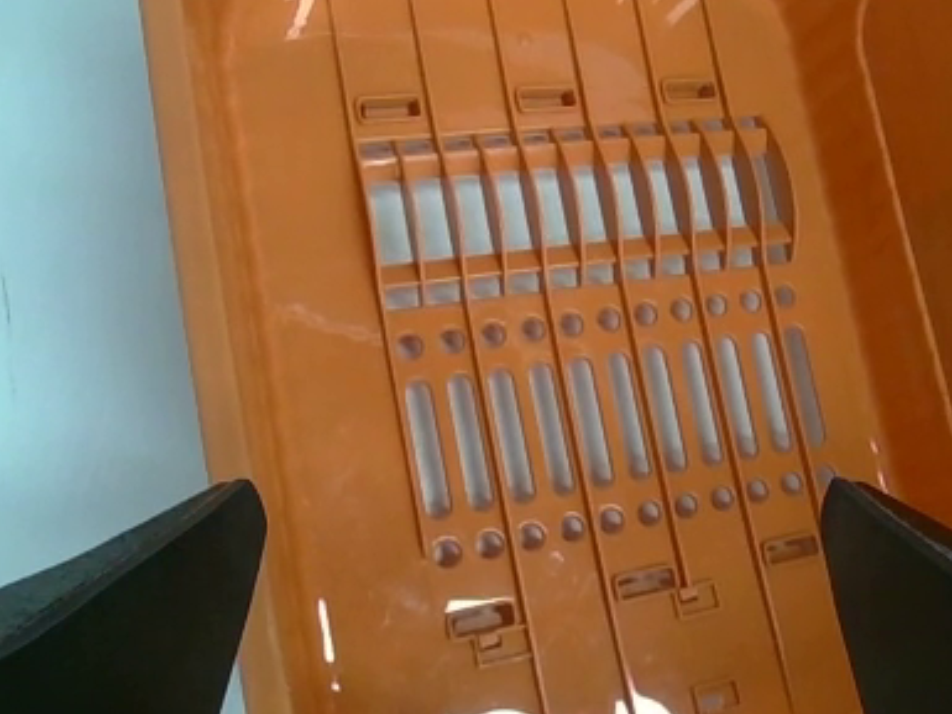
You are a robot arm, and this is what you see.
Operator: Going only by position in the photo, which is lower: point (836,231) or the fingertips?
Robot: The fingertips
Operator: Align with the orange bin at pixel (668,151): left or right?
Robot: Right
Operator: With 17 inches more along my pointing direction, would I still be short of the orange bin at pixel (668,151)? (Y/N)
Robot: N
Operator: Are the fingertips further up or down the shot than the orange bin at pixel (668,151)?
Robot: Down
